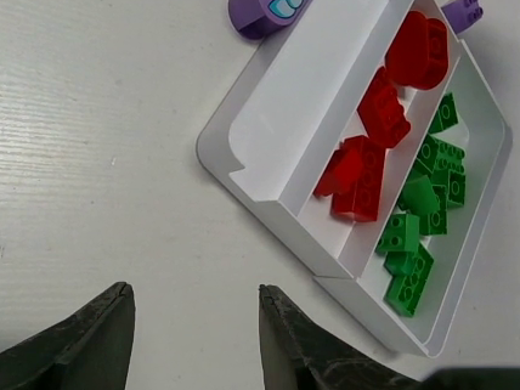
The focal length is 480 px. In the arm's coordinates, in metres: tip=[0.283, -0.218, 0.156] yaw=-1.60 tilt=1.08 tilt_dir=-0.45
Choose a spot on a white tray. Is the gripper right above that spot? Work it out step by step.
White tray: pixel (267, 142)
Spot straight below the gripper: (46, 282)
Gap right in the image ≈ 0.157 m
Gap up in the image ≈ 0.100 m
Image right, in the arm's axes = (cos(yaw), sin(yaw)) = (cos(-1.60), sin(-1.60)) = (-0.029, -1.000)
Image up, in the arm's axes = (-sin(yaw), cos(yaw)) = (1.000, -0.029)
Move = gap right × image right + gap up × image up = 0.157 × (-0.029, -1.000) + 0.100 × (1.000, -0.029) = (0.095, -0.160) m
New position = tip + move = (0.283, -0.218) + (0.095, -0.160) = (0.378, -0.378) m
Distance to move = √(0.095² + (-0.160)²) = 0.186 m
Lined up (within 0.02 m)? 0.186 ≥ 0.02, so no
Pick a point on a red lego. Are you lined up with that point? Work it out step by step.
Red lego: pixel (382, 112)
Spot straight below the gripper: (46, 282)
Gap right in the image ≈ 0.266 m
Gap up in the image ≈ 0.138 m
Image right, in the arm's axes = (cos(yaw), sin(yaw)) = (cos(-1.60), sin(-1.60)) = (-0.029, -1.000)
Image up, in the arm's axes = (-sin(yaw), cos(yaw)) = (1.000, -0.029)
Move = gap right × image right + gap up × image up = 0.266 × (-0.029, -1.000) + 0.138 × (1.000, -0.029) = (0.130, -0.270) m
New position = tip + move = (0.283, -0.218) + (0.130, -0.270) = (0.413, -0.488) m
Distance to move = √(0.130² + (-0.270)²) = 0.300 m
Lined up (within 0.02 m)? 0.300 ≥ 0.02, so no
